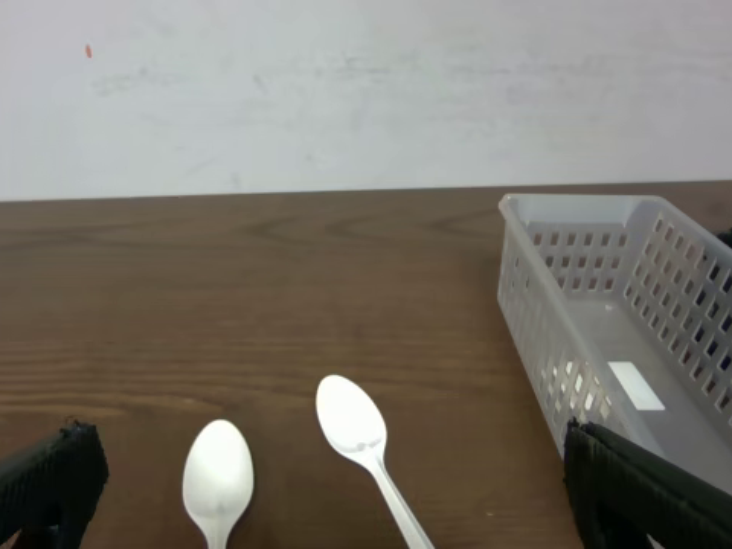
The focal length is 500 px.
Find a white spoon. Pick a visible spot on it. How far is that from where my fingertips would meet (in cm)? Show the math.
Where the fingertips would meet: pixel (323, 450), depth ≈ 9.5 cm
White spoon: pixel (218, 475), depth ≈ 27.0 cm
Ahead = object depth - fingertip depth = 27.0 - 9.5 = 17.5 cm
Right of the fingertips ≈ -5.9 cm
Down from the fingertips ≈ 7.6 cm
Distance = √(ahead² + right² + down²) = √(17.5² + (-5.9)² + 7.6²) = 20.0 cm
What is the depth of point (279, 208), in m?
0.58
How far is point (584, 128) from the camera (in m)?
0.59
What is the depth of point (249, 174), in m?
0.60
